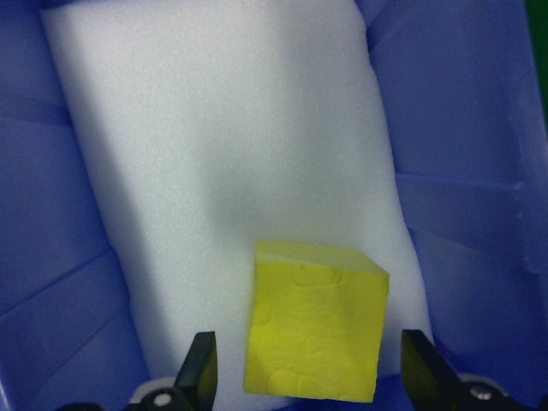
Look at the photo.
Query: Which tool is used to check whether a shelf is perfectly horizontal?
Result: A spirit level
Query: How far is the point @ (214, 128) from point (369, 135)? Give it in centimeters. A rough figure will do. Reply in plain English.
Result: Approximately 9 centimeters.
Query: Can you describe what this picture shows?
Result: A yellow block sits on white foam padding inside a blue bin, with two dark gripper fingers at the bottom edge of the view.
Query: Distance of the point @ (214, 128) from the lens? Give it in centimeters. A rough figure will do. Reply in plain English.
Result: Roughly 23 centimeters from the viewpoint.
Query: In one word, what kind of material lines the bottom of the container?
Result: Foam
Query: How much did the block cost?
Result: I can't tell its price from a photo.
